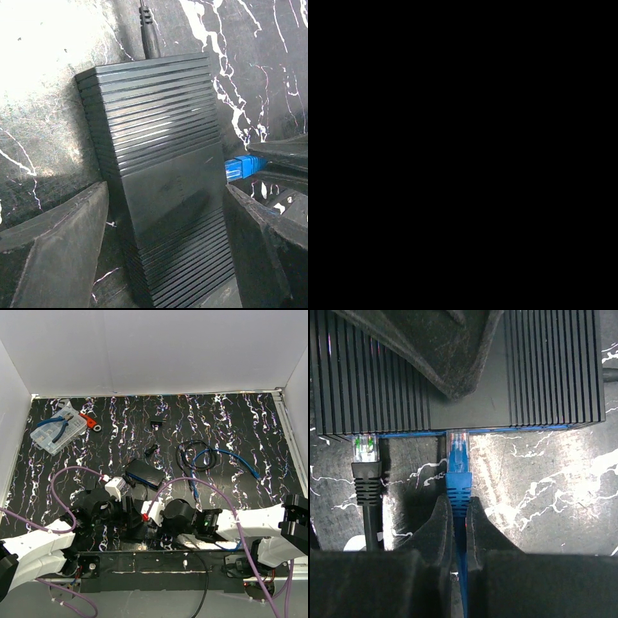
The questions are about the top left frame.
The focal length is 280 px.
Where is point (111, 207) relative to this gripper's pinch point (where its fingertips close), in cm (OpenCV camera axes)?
(-2.9, 1.0, 0.4)

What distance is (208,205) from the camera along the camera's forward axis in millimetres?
161

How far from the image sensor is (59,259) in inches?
3.33

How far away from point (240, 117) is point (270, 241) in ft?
0.472

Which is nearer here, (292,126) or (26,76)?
(26,76)

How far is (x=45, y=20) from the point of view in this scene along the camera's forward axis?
0.132 m

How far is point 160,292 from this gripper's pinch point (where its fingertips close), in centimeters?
5.6

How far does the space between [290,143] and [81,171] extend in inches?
5.44

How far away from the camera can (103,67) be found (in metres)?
0.123

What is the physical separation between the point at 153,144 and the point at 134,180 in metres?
0.020

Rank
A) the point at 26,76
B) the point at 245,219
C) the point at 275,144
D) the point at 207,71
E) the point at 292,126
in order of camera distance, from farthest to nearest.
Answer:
1. the point at 292,126
2. the point at 275,144
3. the point at 207,71
4. the point at 26,76
5. the point at 245,219

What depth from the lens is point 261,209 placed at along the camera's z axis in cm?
10.4

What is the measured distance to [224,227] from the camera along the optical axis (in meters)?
0.170

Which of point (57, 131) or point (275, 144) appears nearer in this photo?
point (57, 131)

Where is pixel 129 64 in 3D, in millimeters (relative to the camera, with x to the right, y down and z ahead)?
(-11, -42, 129)

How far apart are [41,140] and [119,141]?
38 millimetres

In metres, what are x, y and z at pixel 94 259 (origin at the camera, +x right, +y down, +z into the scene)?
(-0.026, 0.046, 0.124)

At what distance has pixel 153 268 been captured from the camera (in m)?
0.146

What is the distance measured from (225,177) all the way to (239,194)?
4.4 cm

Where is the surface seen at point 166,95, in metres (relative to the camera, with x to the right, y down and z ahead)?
(0.007, -0.029, 0.140)

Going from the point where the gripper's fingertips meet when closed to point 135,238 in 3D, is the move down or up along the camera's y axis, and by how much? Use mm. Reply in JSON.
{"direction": "down", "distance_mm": 24}

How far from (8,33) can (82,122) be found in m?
0.050

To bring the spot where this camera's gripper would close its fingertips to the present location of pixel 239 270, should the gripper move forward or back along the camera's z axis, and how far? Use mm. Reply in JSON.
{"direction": "back", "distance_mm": 36}

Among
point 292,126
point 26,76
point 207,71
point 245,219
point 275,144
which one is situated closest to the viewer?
point 245,219

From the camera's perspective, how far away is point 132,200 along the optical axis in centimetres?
13.6

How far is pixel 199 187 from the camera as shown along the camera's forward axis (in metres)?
0.156
